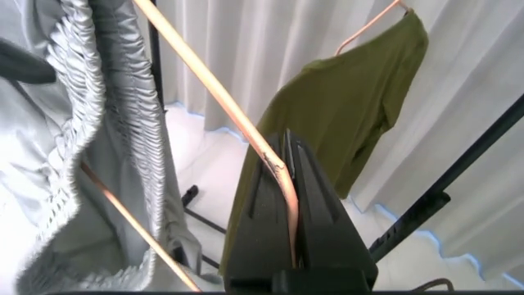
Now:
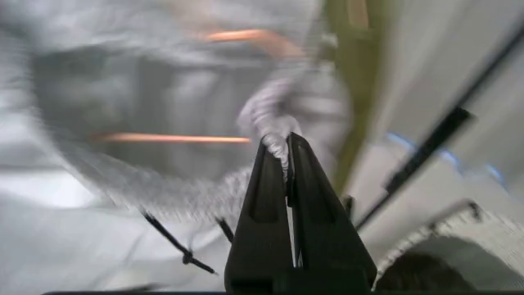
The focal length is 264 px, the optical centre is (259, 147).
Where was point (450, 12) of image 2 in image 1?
[440, 107]
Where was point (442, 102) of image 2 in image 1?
[428, 183]
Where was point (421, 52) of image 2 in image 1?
[413, 135]
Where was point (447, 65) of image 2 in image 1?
[434, 150]
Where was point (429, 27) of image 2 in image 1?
[421, 115]
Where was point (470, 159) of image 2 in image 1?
[450, 242]
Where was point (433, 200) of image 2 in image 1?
[412, 276]
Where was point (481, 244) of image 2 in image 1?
out of view
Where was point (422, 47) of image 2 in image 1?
[414, 130]
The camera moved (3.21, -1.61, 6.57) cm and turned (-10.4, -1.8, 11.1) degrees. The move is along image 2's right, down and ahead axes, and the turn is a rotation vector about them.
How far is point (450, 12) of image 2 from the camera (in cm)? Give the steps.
In image 1: (440, 107)
Lens distortion: too large to triangulate
Estimated depth ≈ 81.6 cm
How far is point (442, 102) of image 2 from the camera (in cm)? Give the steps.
In image 1: (428, 183)
Lens distortion: small
With the camera's turn undone = (428, 183) rotated by (10.4, 1.8, -11.1) degrees = (440, 101)
Parallax in x = 440 - 442 = -2 px, too small to triangulate
Estimated depth ≈ 107.8 cm
